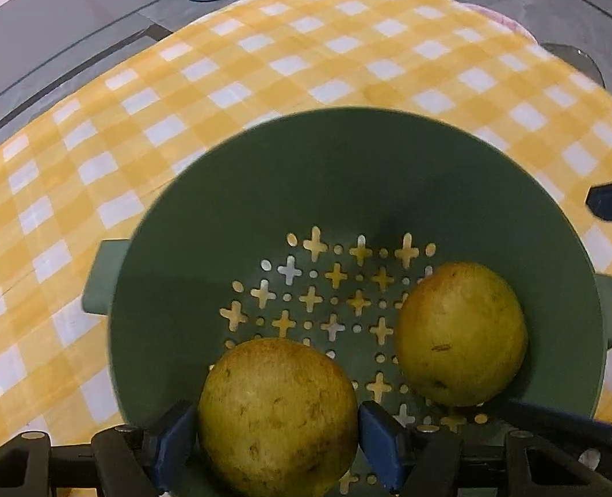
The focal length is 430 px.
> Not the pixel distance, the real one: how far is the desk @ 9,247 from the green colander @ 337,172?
approximately 0.251 meters
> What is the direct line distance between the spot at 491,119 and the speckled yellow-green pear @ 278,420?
approximately 0.294 meters
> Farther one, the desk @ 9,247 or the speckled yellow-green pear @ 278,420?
the desk
